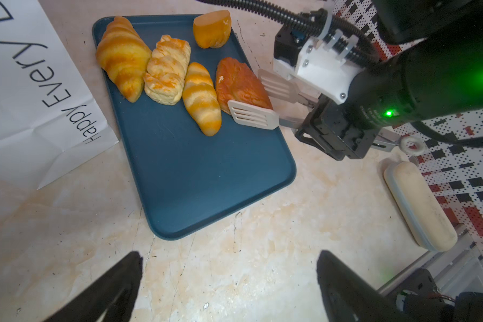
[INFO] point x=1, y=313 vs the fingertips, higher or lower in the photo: lower
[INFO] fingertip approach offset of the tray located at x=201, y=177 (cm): 19.1
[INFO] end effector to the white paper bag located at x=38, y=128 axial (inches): 4.1
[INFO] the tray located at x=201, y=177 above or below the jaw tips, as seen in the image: above
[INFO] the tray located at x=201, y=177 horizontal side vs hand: left
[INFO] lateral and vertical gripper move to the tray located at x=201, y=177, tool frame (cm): left by 4.3 / down by 7.0
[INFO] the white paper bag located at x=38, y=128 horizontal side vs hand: left
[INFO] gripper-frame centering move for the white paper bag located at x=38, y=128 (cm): left by 17.6 / up by 3.6
